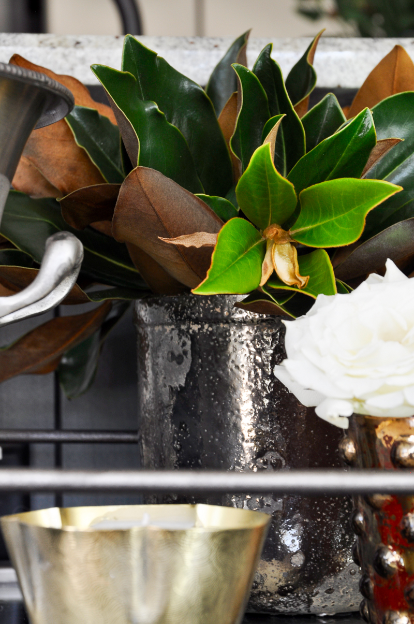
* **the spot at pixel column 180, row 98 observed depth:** 599 mm.
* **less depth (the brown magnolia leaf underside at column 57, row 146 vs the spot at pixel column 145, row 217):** The spot at pixel column 145, row 217.
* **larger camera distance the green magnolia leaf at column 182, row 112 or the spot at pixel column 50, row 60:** The spot at pixel column 50, row 60.
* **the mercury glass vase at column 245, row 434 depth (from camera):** 574 mm.
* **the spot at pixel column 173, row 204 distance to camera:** 530 mm.
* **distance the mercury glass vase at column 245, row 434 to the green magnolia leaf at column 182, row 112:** 219 mm.
